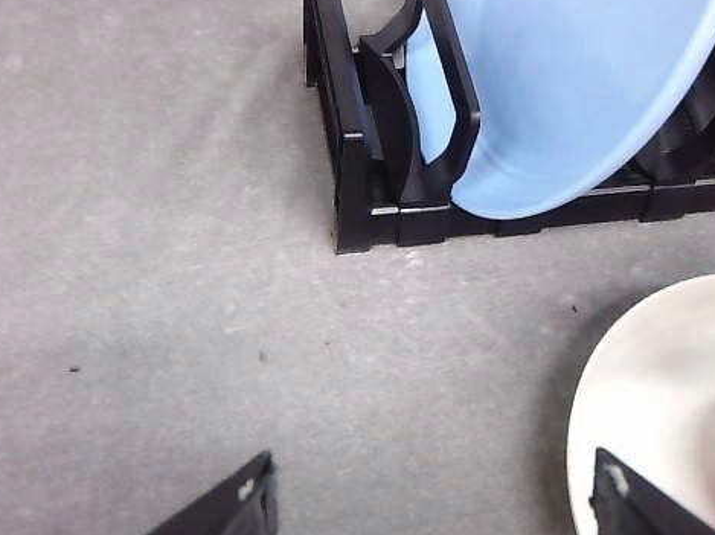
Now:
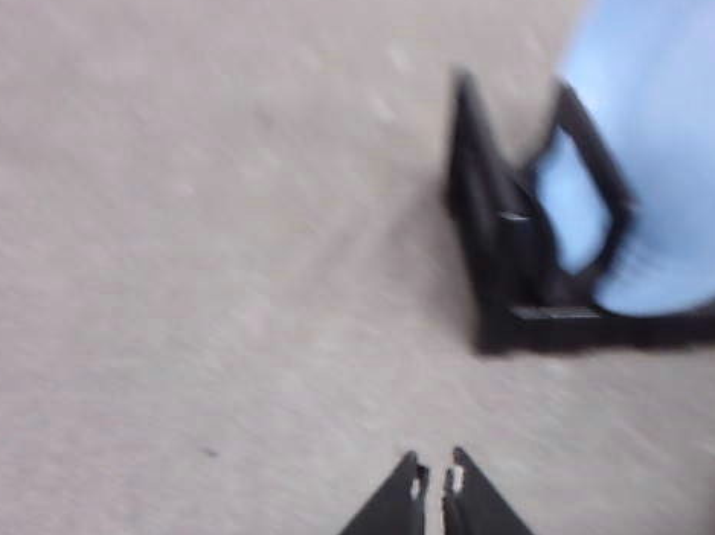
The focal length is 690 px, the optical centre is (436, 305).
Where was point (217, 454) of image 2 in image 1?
[79, 369]
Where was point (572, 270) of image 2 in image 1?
[429, 159]
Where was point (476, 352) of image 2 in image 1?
[334, 247]
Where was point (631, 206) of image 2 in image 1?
[474, 114]
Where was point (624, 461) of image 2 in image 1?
[466, 348]
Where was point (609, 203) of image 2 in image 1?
[455, 106]
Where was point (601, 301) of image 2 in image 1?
[451, 195]
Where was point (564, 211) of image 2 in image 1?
[425, 87]
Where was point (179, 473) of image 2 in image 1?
[45, 390]
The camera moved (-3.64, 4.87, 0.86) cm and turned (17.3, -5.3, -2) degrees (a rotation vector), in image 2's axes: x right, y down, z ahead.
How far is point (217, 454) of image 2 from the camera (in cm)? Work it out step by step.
Match in image 1: (79, 369)
Lens distortion: small
Corrected for the turn = (79, 369) rotated by (-17.3, 5.3, 2) degrees = (128, 572)
Disparity in y = 572 − 454 = 118 px
Pixels from centre = 572 − 305 = 267 px
Depth = (focal length × move down − pixels from centre × move ahead) / disparity = (690 × 4.87 − 267 × 0.86) / 118 = (3360.3 − 229.62) / 118 = 3130.68 / 118 = 26.5 cm
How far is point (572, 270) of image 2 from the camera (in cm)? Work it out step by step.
Match in image 1: (429, 159)
Lens distortion: small
Corrected for the turn = (429, 159) rotated by (-17.3, 5.3, 2) degrees = (494, 371)
Disparity in y = 371 − 270 = 101 px
Pixels from centre = 371 − 305 = 66 px
Depth = (focal length × move down − pixels from centre × move ahead) / disparity = (690 × 4.87 − 66 × 0.86) / 101 = (3360.3 − 56.76) / 101 = 3303.54 / 101 = 32.7 cm
